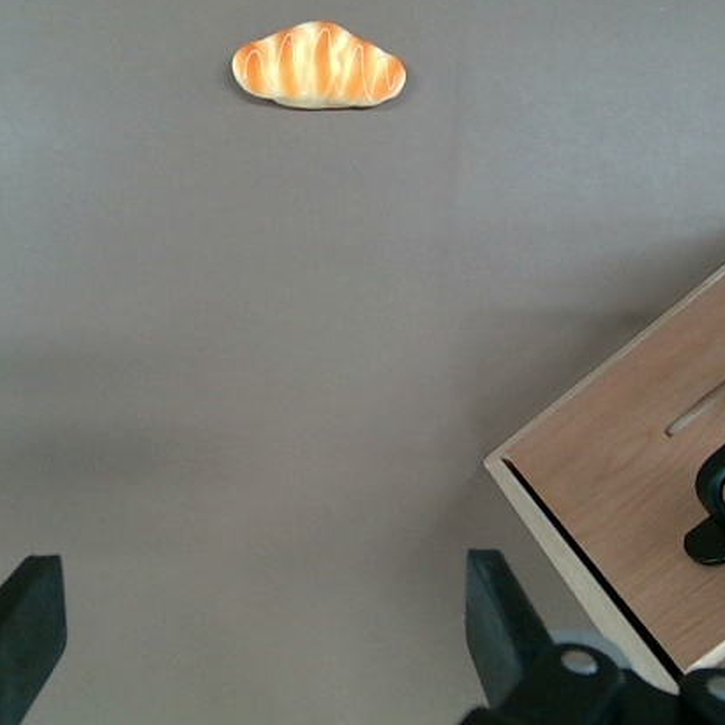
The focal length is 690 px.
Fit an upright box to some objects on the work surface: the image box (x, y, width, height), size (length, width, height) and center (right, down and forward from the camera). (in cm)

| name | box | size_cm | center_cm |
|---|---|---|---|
| orange croissant | [231, 21, 175, 88] | [13.0, 6.2, 3.3] | [-3.3, -23.0, 51.7] |

